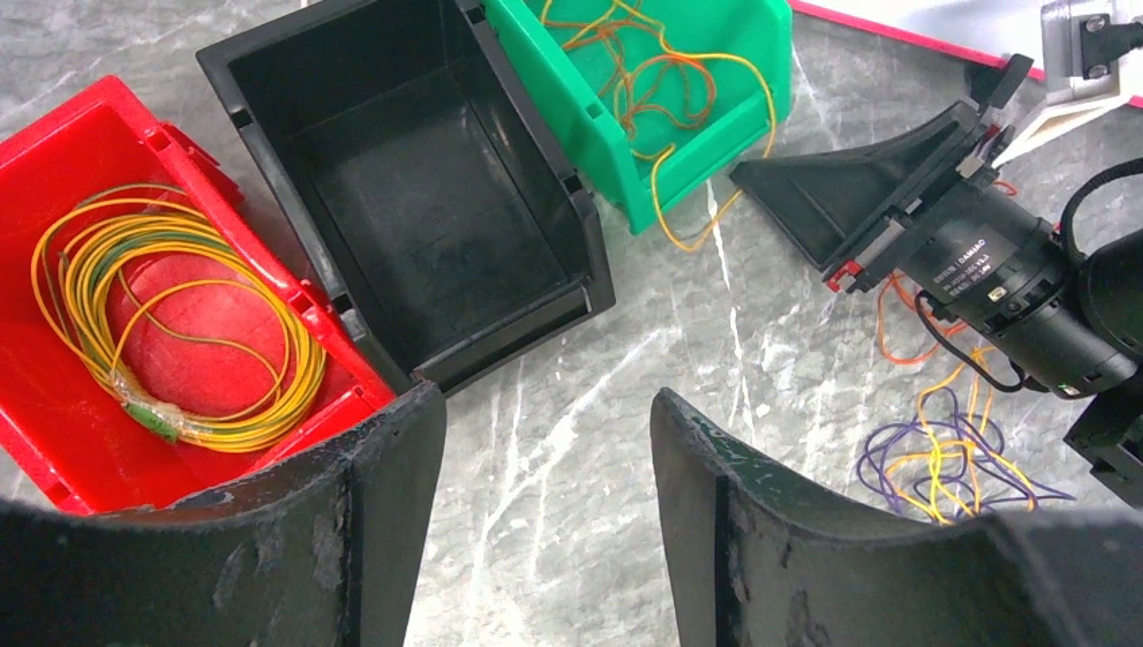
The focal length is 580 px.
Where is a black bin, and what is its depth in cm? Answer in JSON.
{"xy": [402, 144], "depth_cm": 32.9}
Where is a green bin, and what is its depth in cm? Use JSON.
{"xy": [740, 27], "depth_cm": 30.6}
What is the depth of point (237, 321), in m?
0.31
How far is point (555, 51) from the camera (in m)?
0.27
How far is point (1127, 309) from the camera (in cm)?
23.3
